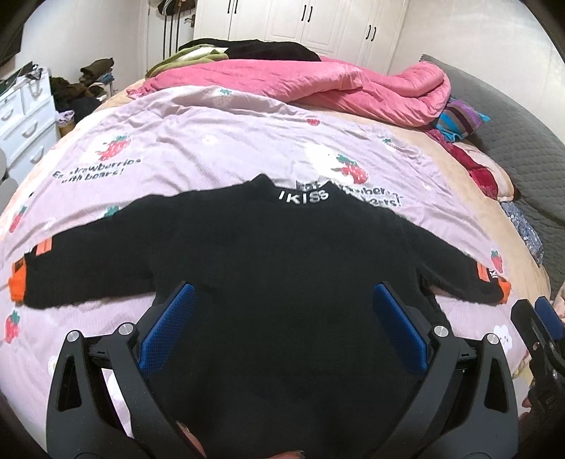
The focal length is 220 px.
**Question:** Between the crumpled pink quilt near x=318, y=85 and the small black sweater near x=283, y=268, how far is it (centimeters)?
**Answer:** 76.0 cm

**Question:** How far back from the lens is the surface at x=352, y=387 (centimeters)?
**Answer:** 17.7 cm

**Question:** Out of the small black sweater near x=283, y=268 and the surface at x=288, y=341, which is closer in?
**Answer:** the surface at x=288, y=341

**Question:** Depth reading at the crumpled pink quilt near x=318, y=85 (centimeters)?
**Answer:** 71.4 cm

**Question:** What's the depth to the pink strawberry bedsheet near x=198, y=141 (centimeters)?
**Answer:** 43.4 cm

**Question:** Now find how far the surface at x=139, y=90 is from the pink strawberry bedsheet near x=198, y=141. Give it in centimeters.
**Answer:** 70.6 cm

